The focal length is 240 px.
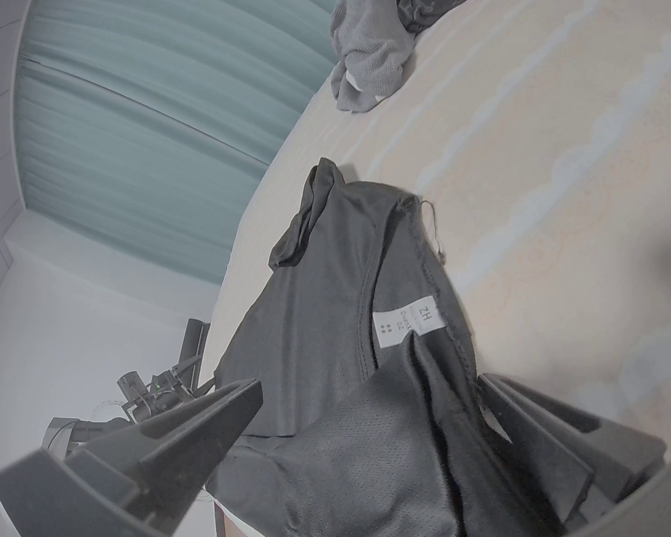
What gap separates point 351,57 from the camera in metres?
0.25

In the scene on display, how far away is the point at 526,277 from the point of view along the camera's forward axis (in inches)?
3.04

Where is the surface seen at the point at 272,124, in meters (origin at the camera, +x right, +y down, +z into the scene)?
(-0.428, -0.919, 1.366)

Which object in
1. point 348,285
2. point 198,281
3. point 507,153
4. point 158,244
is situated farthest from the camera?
point 198,281

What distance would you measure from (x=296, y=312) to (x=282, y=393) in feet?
0.27

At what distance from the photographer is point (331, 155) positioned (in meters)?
0.34

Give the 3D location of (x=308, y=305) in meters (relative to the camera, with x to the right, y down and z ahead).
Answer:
(-0.026, 0.035, 0.224)

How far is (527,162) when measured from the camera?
3.42 inches

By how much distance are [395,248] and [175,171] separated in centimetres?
204.8

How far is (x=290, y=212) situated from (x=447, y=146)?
1.054ft

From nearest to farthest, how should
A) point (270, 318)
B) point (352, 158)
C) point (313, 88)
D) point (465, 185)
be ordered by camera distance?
1. point (465, 185)
2. point (352, 158)
3. point (270, 318)
4. point (313, 88)

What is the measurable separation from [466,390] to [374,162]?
0.21 m

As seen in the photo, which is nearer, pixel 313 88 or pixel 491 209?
pixel 491 209

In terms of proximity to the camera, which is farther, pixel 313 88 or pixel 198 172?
pixel 198 172

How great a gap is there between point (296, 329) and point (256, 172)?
1.68 m

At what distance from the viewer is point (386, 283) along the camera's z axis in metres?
0.14

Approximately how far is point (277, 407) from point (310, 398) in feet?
0.22

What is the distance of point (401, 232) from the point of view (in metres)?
0.14

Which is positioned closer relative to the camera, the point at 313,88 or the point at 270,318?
the point at 270,318

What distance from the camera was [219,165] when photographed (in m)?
1.57

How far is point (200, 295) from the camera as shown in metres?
2.43

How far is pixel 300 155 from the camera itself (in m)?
0.59

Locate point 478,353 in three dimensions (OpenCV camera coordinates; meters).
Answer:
(0.060, 0.036, 0.086)
